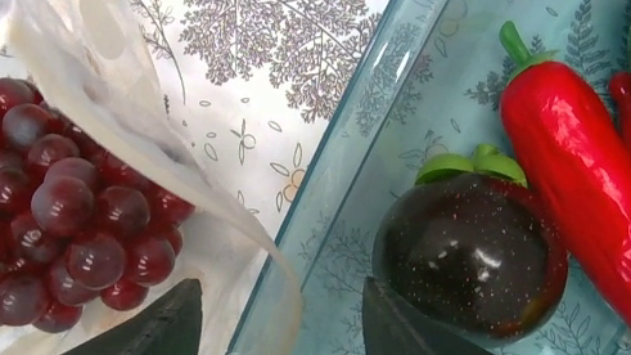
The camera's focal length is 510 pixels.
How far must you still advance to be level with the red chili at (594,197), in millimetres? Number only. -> 30
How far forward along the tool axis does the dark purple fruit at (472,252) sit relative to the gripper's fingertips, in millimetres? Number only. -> 13
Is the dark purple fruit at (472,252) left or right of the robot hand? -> right
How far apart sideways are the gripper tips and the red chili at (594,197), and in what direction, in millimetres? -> right 100
